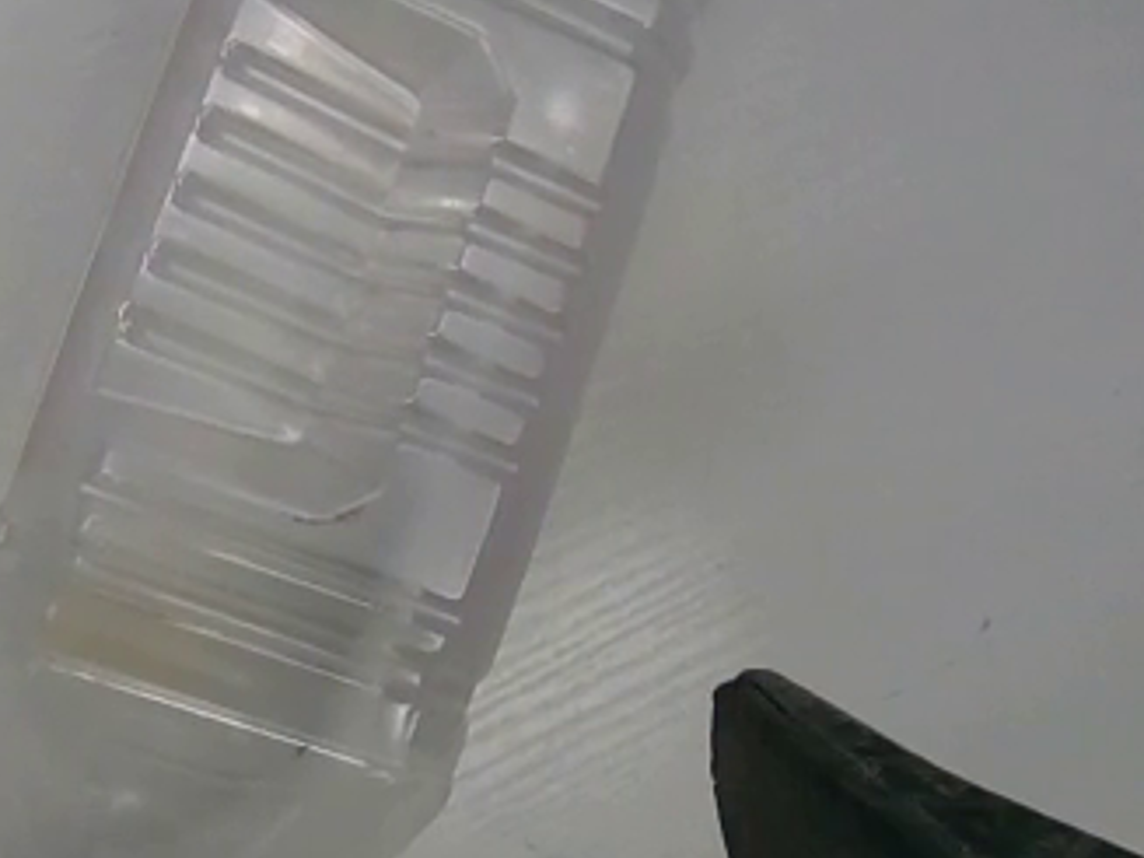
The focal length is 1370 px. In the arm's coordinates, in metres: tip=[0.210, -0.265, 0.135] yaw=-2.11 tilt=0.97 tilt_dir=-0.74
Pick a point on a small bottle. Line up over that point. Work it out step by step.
Small bottle: pixel (281, 492)
Spot straight below the gripper: (255, 679)
Gap right in the picture ≈ 0.004 m
Gap up in the picture ≈ 0.027 m
Picture right, in the arm's axes = (cos(yaw), sin(yaw)) = (cos(-2.11), sin(-2.11)) = (-0.513, -0.858)
Picture up, in the arm's axes = (-sin(yaw), cos(yaw)) = (0.858, -0.513)
Move = gap right · picture right + gap up · picture up = 0.004 · (-0.513, -0.858) + 0.027 · (0.858, -0.513) = (0.021, -0.017) m
New position = tip + move = (0.210, -0.265) + (0.021, -0.017) = (0.231, -0.282) m
Distance to move = √(0.021² + (-0.017)²) = 0.027 m
Lined up to begin with (within 0.02 m)? 0.027 ≥ 0.02, so no
